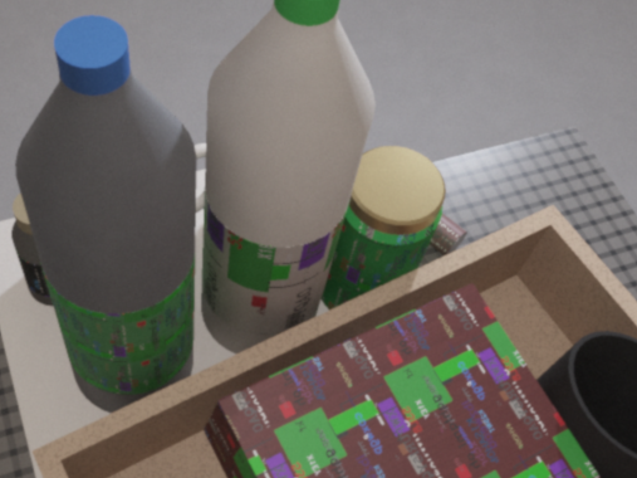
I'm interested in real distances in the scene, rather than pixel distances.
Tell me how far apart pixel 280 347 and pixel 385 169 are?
13.3 cm

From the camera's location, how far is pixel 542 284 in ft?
2.132

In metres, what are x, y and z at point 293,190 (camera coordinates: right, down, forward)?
(-0.013, -0.025, 0.432)

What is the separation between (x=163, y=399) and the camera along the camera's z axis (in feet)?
1.643

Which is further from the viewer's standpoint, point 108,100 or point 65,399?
point 65,399

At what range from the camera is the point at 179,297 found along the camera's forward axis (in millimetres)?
464

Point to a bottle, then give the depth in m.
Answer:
(280, 160), 0.412 m

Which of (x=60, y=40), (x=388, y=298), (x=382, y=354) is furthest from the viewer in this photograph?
(x=388, y=298)

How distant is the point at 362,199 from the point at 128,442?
0.211m

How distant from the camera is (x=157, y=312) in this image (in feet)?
1.494

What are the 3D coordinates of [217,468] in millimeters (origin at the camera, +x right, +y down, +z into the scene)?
(-68, 156, 555)

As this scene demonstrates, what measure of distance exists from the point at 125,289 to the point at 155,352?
8.7cm

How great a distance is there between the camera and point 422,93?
2073 millimetres

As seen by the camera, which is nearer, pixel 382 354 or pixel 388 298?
pixel 382 354

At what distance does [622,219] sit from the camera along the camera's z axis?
0.724 m

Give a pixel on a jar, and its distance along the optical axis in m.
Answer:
(385,223), 0.520 m

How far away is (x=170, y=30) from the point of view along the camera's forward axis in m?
2.082

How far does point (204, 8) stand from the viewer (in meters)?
2.141

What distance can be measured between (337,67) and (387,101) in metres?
1.674
